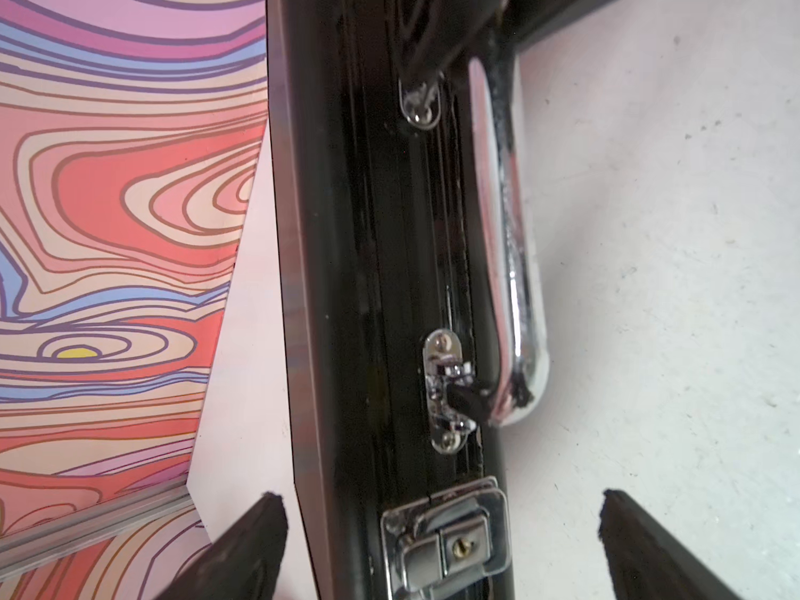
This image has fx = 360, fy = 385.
[request] If the end effector wanted to touch the chrome handle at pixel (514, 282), how should it shift along each of its own axes? Tell me briefly.
[reply] 1.7 cm right, 5.9 cm up and 0.8 cm forward.
